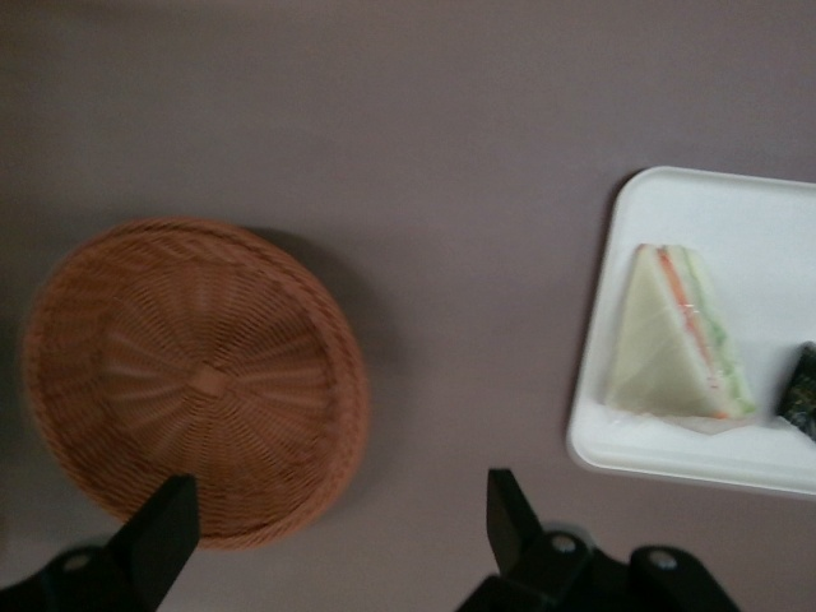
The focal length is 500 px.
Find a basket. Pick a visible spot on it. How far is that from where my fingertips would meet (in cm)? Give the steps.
Where the fingertips would meet: at (374, 471), depth ~ 16.3 cm
Basket: at (193, 375), depth ~ 44.5 cm
Ahead = object depth - fingertip depth = 44.5 - 16.3 = 28.2 cm
Right of the fingertips ~ -18.5 cm
Down from the fingertips ~ 0.4 cm
Straight-line distance = sqrt(ahead**2 + right**2 + down**2) = sqrt(28.2**2 + (-18.5)**2 + 0.4**2) = 33.7 cm
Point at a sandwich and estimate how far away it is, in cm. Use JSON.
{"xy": [675, 337], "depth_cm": 40.2}
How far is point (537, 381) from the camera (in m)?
0.442
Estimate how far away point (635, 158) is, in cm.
39.6
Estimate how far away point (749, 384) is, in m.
0.429
